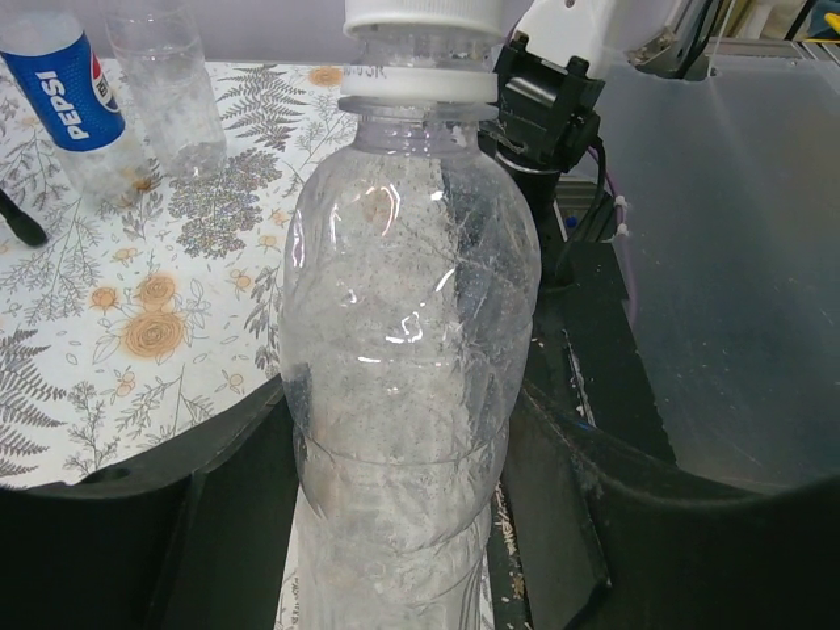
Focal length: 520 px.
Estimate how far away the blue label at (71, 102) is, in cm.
35.2
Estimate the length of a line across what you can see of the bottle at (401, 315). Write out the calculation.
Physical span ≈ 5.4 cm
Opposite edges: (280, 315), (532, 315)
Span in pixels = 532 − 280 = 252 px
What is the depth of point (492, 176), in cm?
10.2
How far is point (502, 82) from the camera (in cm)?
36.7
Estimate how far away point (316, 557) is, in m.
0.125
